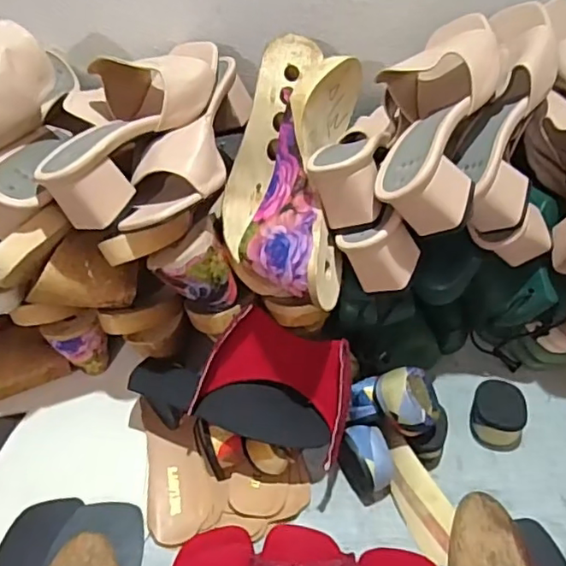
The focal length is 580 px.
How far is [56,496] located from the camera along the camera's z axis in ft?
1.81

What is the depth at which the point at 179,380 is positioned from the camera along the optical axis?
585 mm

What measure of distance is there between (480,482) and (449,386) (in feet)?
0.35

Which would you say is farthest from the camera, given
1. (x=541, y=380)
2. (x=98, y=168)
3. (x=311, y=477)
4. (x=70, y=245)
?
(x=541, y=380)

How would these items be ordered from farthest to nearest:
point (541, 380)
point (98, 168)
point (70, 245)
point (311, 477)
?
point (541, 380) → point (311, 477) → point (70, 245) → point (98, 168)

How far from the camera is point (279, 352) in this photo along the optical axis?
1.845 ft

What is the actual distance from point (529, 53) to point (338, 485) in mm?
436

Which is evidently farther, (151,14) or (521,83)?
(151,14)

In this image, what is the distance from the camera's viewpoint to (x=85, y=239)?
52.7 cm

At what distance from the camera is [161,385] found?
57.9 cm

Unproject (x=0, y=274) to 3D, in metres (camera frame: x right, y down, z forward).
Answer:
(-0.233, -0.007, 0.478)

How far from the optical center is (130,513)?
1.776ft

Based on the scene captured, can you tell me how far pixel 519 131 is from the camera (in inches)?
22.40

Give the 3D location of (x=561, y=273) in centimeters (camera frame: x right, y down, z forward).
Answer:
(26.2, -0.9, 54.5)

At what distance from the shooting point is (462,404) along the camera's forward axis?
0.62 m

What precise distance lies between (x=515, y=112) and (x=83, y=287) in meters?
0.41

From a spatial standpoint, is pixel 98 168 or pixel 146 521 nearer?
pixel 98 168

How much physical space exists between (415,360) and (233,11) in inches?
16.04

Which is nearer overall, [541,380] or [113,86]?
[113,86]

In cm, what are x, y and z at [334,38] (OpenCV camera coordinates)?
(5.5, -25.9, 61.2)

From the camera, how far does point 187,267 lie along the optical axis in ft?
1.63

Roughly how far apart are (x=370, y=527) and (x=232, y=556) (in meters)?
0.13

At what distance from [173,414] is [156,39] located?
389 mm
